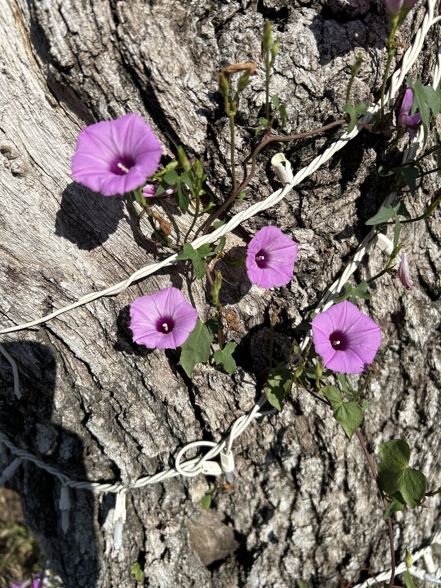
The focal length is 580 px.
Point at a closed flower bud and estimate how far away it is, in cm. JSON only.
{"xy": [405, 273], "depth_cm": 36.5}
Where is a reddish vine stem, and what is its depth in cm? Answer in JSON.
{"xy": [254, 163], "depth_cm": 32.7}
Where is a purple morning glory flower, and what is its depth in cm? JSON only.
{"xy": [116, 154], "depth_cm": 31.5}
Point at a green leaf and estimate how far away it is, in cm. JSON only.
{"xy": [400, 472], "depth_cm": 36.9}
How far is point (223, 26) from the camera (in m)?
0.320
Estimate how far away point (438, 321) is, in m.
0.409
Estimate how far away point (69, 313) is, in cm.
36.2
